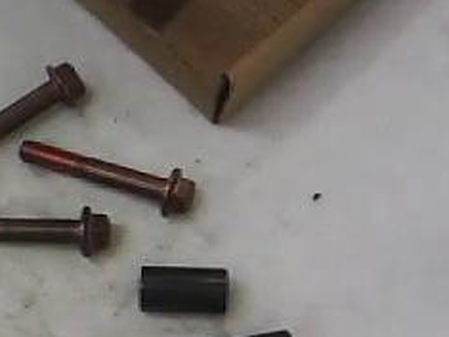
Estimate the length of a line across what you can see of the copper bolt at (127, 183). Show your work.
Actual size ≈ 6.8 cm
Opposite edges: (36, 166), (194, 196)
Size in the image = √((194 − 36)² + (196 − 166)²) = 161 px
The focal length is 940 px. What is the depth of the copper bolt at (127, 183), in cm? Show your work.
Depth = focal length × actual size ÷ size in the image = 940 × 6.8 ÷ 161 = 39.7 cm
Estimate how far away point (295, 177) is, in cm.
38.4
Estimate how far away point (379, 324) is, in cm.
36.5
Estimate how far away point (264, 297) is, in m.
0.371
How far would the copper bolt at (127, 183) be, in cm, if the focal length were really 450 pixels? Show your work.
Depth = focal length × actual size ÷ size in the image = 450 × 6.8 ÷ 161 = 19.0 cm
